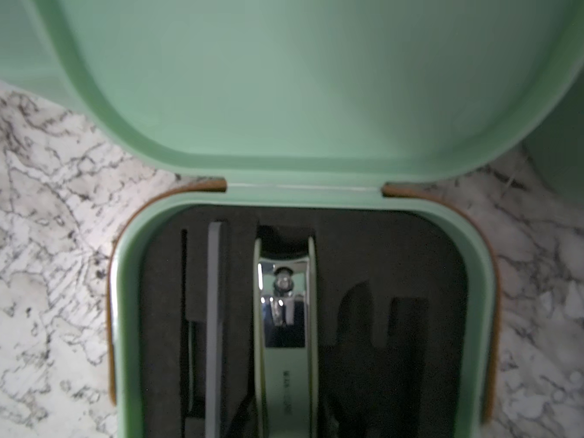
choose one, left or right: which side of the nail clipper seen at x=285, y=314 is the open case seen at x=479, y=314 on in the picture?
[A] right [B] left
[A] right
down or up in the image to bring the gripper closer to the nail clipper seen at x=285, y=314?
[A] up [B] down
[A] up
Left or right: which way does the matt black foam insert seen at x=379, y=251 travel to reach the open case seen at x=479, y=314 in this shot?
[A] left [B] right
[B] right
